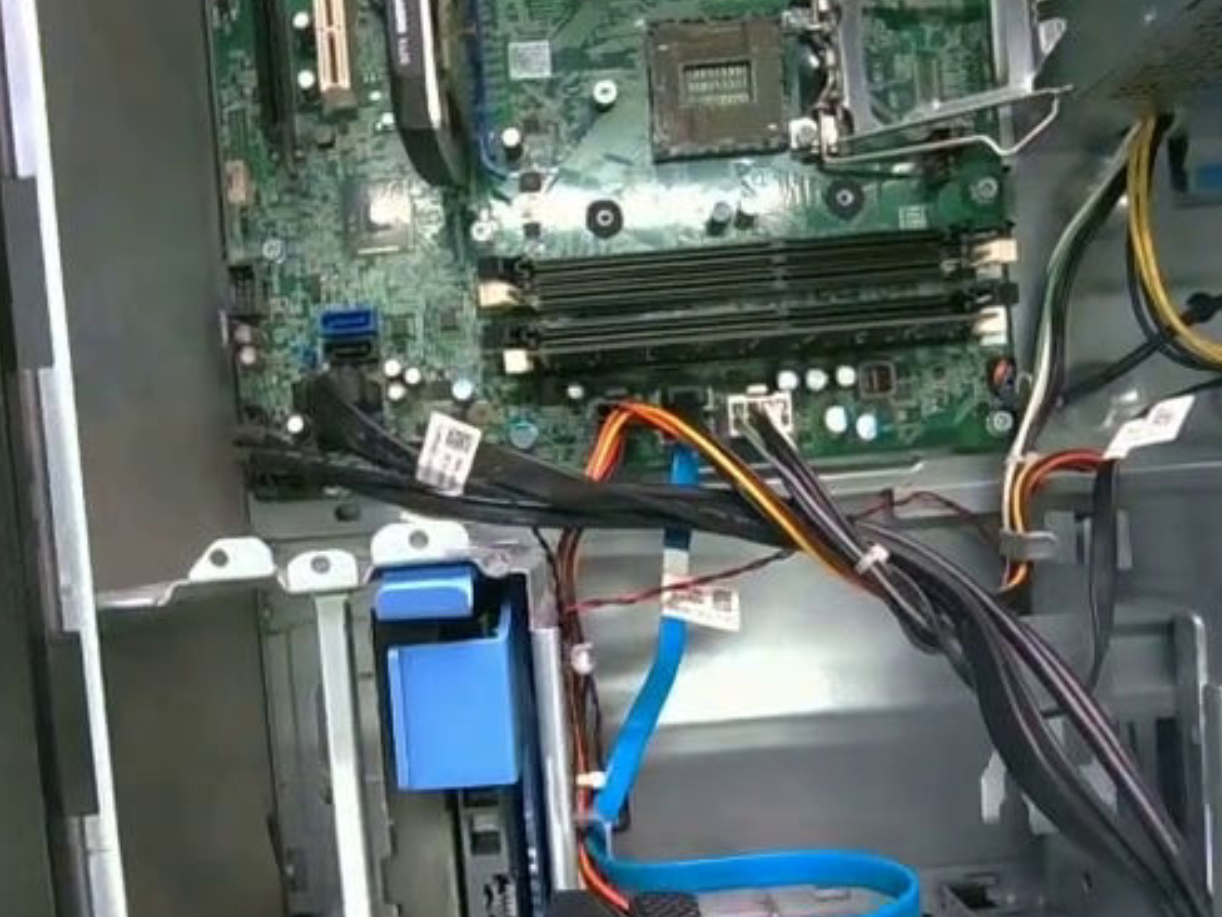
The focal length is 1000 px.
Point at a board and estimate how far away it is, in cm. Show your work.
Position in the image: (572, 23)
Opposite edges: (223, 205), (1004, 198)
Apparent span = sqrt((1004 - 223)^2 + (205 - 198)^2) = 781 px
Actual span: about 24.6 cm
Depth = focal length * actual span / apparent span = 1000 * 24.6 / 781 = 31.5 cm
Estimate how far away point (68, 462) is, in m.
0.167
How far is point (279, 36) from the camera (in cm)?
30.5
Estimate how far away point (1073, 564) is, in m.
0.277
